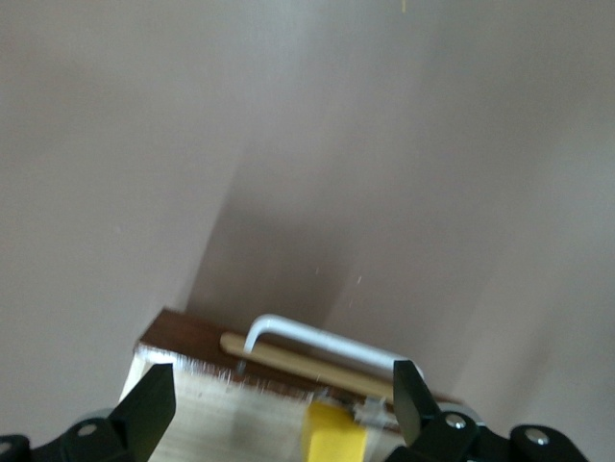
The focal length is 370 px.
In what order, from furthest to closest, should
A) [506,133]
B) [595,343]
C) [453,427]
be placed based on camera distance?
[595,343] > [506,133] > [453,427]

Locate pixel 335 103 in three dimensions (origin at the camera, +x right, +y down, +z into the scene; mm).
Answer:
(29, -144, 416)

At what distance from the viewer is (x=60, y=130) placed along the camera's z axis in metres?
0.395

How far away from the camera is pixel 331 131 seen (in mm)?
423

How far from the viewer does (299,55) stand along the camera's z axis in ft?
1.316

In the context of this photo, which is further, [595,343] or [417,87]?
[595,343]

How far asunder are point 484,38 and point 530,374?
45.0 centimetres

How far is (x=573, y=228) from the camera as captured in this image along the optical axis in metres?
0.477

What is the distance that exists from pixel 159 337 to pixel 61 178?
0.240m

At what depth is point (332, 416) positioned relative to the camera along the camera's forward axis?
0.331 meters

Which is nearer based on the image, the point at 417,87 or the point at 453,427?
the point at 453,427

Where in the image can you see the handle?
(318, 340)

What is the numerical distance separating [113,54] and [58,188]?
157 mm

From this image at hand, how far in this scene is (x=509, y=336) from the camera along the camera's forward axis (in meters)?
0.506

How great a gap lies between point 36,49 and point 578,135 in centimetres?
61.5

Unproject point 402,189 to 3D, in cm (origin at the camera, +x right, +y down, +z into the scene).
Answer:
(11.0, -5.2, 44.6)

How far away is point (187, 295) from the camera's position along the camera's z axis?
451mm

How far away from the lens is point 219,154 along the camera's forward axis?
0.418 metres
